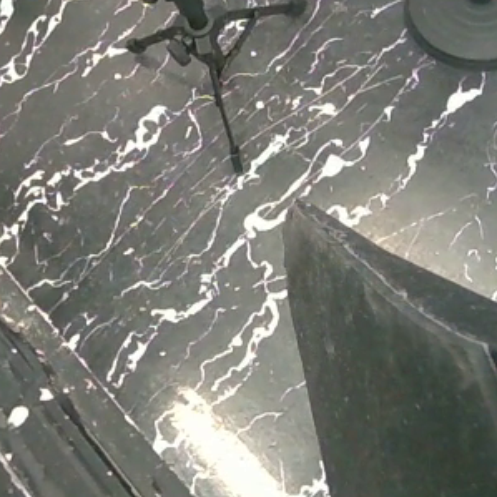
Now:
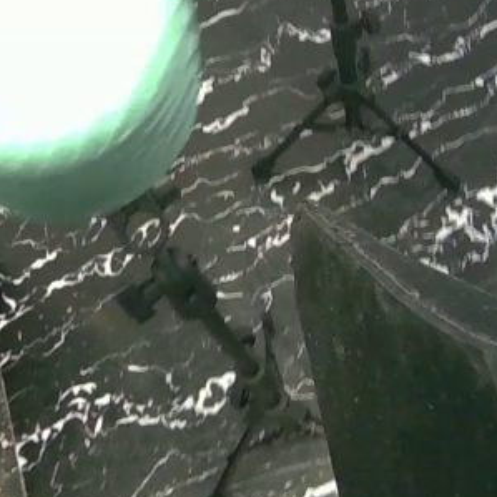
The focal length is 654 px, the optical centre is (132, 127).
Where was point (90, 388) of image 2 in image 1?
[39, 175]
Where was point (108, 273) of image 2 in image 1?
[16, 77]
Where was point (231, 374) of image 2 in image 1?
[158, 106]
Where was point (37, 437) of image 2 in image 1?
[8, 235]
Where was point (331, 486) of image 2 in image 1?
[269, 150]
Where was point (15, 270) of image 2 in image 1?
out of view
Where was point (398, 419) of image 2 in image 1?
on the gripper
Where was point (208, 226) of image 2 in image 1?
[91, 1]
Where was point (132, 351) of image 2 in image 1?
[63, 130]
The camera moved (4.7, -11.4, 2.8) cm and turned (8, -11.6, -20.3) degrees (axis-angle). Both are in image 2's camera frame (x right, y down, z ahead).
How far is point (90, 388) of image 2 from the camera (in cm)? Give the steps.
Same point in image 1: (39, 175)
Lens distortion: small
Corrected for the turn = (39, 175) rotated by (-8, 11.6, 20.3) degrees = (142, 253)
Parallax in y = 253 - 388 = -135 px
Pixels from centre = 253 - 127 = 126 px
Depth = (focal length * move down - pixels from centre * move ahead) / parallax = (654 * (-11.4) - 126 * 2.8) / (-135) = (-7455.6 - 352.8) / (-135) = -7808.4 / (-135) = 57.8 cm
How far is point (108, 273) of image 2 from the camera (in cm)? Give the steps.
Same point in image 1: (16, 77)
Lens distortion: small
Corrected for the turn = (16, 77) rotated by (-8, 11.6, 20.3) degrees = (155, 154)
Parallax in y = 154 - 273 = -119 px
Pixels from centre = 154 - 127 = 27 px
Depth = (focal length * move down - pixels from centre * move ahead) / parallax = (654 * (-11.4) - 27 * 2.8) / (-119) = (-7455.6 - 75.6) / (-119) = -7531.2 / (-119) = 63.3 cm
